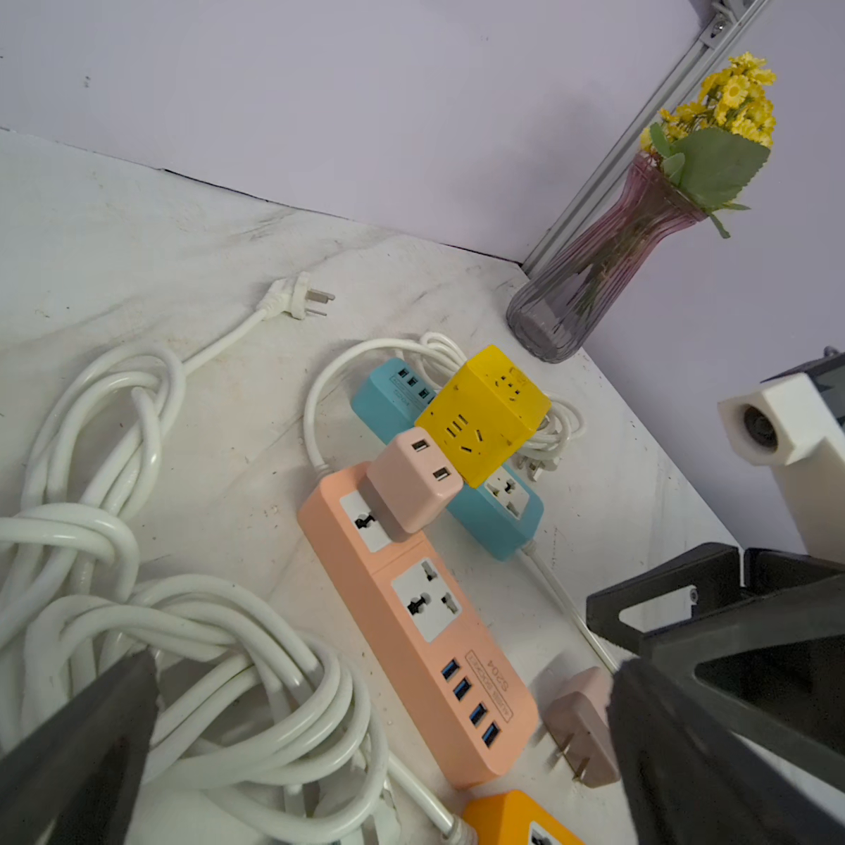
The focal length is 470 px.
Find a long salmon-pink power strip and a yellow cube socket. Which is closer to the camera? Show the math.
Long salmon-pink power strip: pixel (420, 623), depth ~ 24.3 cm
Yellow cube socket: pixel (482, 414), depth ~ 31.1 cm
Comparison: 24.3 < 31.1
Closer: long salmon-pink power strip
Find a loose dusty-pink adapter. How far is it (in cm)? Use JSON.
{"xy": [579, 720], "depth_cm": 26.4}
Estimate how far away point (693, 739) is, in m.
0.074
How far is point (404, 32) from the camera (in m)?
0.423
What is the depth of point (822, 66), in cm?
53.7
